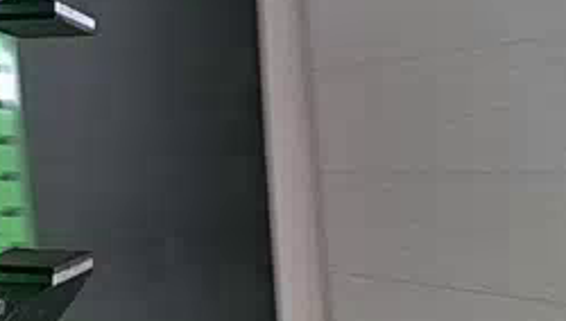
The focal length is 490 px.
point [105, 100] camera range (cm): 86.7
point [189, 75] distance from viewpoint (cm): 100.8
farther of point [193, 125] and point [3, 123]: point [193, 125]
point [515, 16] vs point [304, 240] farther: point [304, 240]
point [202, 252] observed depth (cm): 105.2
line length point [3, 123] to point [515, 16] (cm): 101.1
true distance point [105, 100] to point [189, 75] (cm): 19.7
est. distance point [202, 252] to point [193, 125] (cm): 27.0
